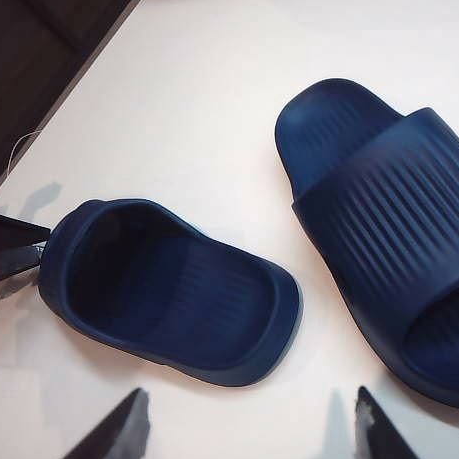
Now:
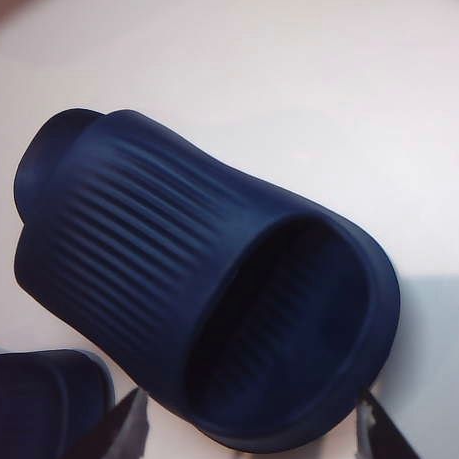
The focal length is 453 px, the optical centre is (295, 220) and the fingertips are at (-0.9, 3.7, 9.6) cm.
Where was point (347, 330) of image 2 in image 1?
out of view
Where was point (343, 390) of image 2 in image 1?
out of view
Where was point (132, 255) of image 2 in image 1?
[403, 229]
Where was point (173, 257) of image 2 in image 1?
[436, 242]
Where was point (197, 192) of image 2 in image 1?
out of view
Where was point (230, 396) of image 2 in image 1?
[435, 352]
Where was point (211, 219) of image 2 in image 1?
out of view
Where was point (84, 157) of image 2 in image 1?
[394, 143]
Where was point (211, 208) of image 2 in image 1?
out of view
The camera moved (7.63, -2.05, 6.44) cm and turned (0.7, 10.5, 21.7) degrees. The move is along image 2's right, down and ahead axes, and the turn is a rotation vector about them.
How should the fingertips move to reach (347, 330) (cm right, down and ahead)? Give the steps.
Same point in image 1: out of view, so can't triangulate
Depth ~ 16.3 cm
Right of the camera = (x - centre x) * depth / focal length = (347 - 295) * 16.3 / 453 = 1.9 cm
Down from the camera = (y - centre y) * depth / focal length = (330 - 220) * 16.3 / 453 = 4.0 cm
Offset = (right, down, depth) - fingertips = (1.9, 4.0, 16.3) - (-0.9, 3.7, 9.6) = (2.8, 0.3, 6.7) cm
Between the fingers? no
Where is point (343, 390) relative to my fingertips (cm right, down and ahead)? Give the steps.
Same point in image 1: out of view, so can't triangulate
Depth ~ 15.7 cm
Right of the camera = (x - centre x) * depth / focal length = (343 - 295) * 15.7 / 453 = 1.7 cm
Down from the camera = (y - centre y) * depth / focal length = (390 - 220) * 15.7 / 453 = 5.9 cm
Offset = (right, down, depth) - fingertips = (1.7, 5.9, 15.7) - (-0.9, 3.7, 9.6) = (2.6, 2.2, 6.1) cm
Between the fingers? no
